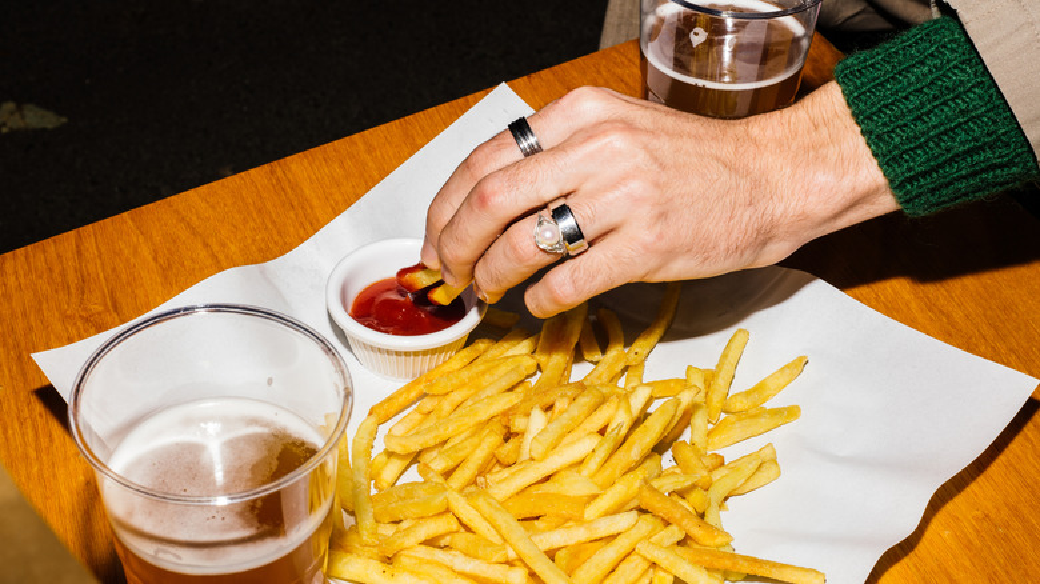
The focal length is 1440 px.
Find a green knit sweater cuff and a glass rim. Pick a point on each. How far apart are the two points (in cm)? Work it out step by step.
Green knit sweater cuff: at (936, 118), depth ~ 58.4 cm
Glass rim: at (212, 310), depth ~ 49.7 cm
Offset across the image ~ 28.6 cm
Depth offset = 58.4 - 49.7 = 8.7 cm
Distance = sqrt(offset across the image**2 + depth offset**2) = sqrt(28.6**2 + 8.7**2) = 29.9 cm
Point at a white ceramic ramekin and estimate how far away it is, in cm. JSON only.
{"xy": [382, 343], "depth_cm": 62.7}
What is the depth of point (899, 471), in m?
0.588
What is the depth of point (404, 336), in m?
0.632
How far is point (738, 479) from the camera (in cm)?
57.7
